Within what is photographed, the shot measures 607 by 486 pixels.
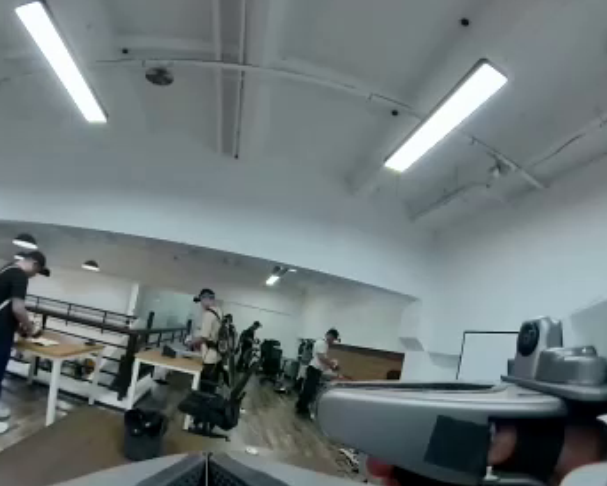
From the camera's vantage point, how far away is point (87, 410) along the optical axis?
728 millimetres

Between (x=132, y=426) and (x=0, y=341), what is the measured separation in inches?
59.64

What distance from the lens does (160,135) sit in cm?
325.9

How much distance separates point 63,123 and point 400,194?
4.630 m

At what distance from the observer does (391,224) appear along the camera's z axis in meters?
3.804

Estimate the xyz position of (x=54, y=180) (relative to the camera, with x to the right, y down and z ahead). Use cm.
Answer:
(-317.6, -111.3, 267.1)

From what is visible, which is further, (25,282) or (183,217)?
(183,217)

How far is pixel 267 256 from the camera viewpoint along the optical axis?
3.164 m

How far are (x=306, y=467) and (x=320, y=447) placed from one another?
8.269ft

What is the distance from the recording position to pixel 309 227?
11.258ft

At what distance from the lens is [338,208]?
3.630 m

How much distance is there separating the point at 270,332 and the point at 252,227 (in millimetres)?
3170

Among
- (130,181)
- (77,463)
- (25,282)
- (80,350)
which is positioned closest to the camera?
(77,463)

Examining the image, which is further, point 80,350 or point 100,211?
point 100,211

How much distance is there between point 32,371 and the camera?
1769mm

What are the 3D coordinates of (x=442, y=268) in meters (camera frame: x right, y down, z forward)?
(1.842, 0.263, 3.651)

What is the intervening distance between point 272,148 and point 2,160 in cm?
402.6

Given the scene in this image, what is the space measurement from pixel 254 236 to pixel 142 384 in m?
2.626

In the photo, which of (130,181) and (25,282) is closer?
(25,282)

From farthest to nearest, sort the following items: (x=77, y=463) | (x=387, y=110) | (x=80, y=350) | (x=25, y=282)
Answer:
(x=387, y=110)
(x=80, y=350)
(x=25, y=282)
(x=77, y=463)

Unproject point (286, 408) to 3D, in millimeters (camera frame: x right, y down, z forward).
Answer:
(-140, 2941, 4291)

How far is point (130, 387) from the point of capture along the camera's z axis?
223.8 cm

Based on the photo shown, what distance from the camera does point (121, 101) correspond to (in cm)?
266.6
